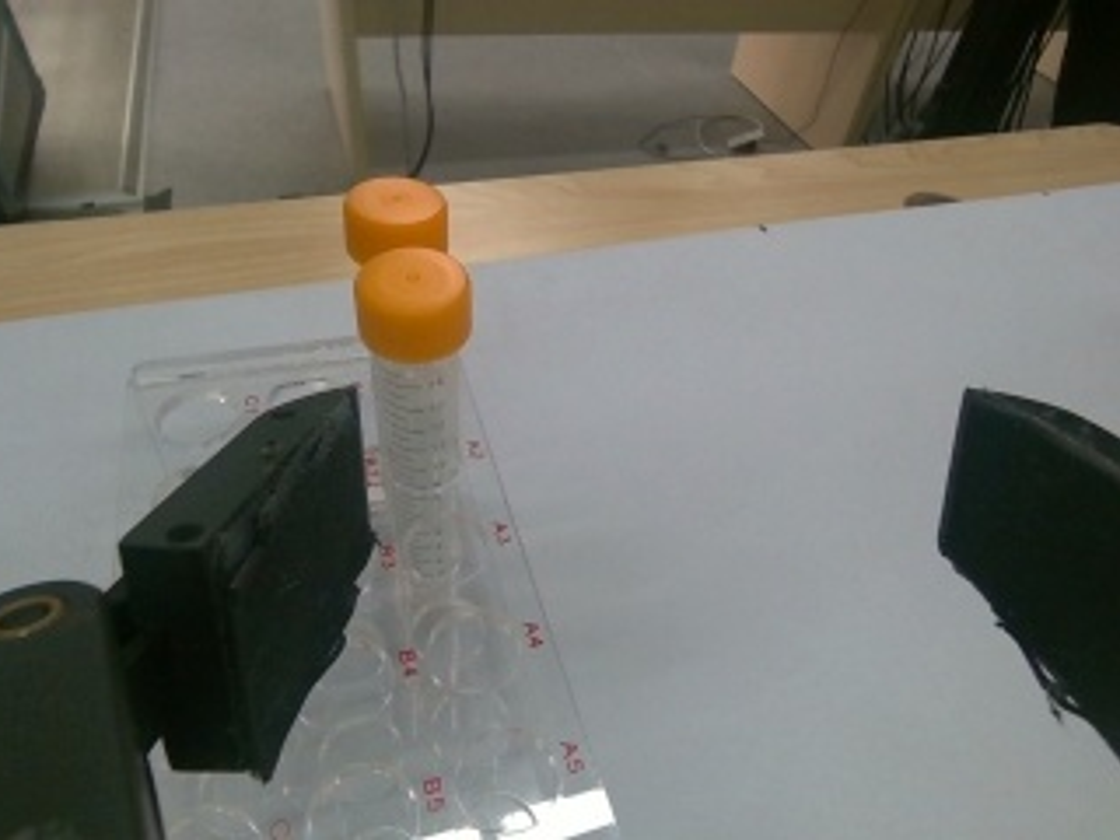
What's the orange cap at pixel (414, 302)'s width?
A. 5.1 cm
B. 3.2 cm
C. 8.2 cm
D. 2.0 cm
D
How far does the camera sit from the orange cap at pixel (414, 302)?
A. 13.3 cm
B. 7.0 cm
A
